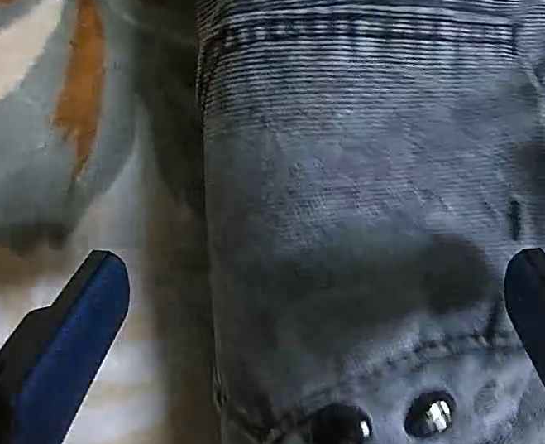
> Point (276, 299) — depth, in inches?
Roughly 4.5in.
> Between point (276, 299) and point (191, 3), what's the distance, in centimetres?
approx 9.7cm
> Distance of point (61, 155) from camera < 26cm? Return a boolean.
True
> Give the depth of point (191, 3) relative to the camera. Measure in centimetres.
The camera is 15.0cm from point (191, 3).
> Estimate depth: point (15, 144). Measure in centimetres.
Looks like 12.5cm.
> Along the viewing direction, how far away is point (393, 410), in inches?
It's roughly 4.3in from the lens.
